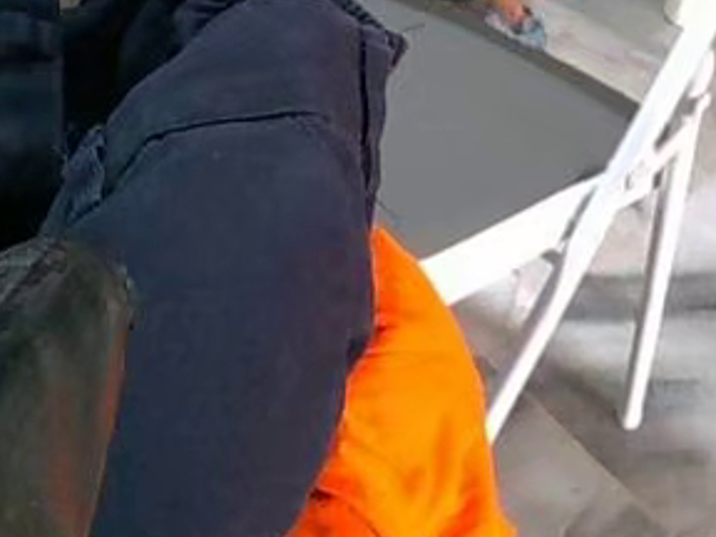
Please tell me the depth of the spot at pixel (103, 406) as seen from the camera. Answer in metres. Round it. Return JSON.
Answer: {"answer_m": 0.10}
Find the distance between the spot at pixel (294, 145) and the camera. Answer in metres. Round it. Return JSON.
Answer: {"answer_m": 0.23}
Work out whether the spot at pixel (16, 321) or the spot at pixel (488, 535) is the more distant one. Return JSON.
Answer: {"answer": "spot at pixel (488, 535)"}
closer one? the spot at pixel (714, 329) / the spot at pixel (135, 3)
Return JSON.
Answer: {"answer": "spot at pixel (135, 3)"}
